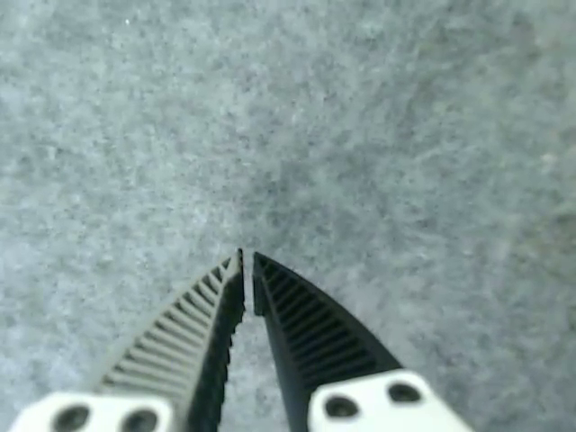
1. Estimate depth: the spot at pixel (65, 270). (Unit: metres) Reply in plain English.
The distance between the lens and the spot at pixel (65, 270) is 0.132 m.
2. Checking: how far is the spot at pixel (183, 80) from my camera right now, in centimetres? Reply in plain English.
From the viewpoint of this photo, the spot at pixel (183, 80) is 11.7 cm away.
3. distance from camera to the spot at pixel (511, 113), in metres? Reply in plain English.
The camera is separated from the spot at pixel (511, 113) by 0.120 m.
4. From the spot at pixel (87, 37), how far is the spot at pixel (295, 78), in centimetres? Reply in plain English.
In the real scene, the spot at pixel (87, 37) and the spot at pixel (295, 78) are separated by 5.9 cm, point to point.
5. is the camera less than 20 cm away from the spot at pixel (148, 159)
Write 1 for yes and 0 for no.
1
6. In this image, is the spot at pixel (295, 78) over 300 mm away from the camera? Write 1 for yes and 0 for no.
0
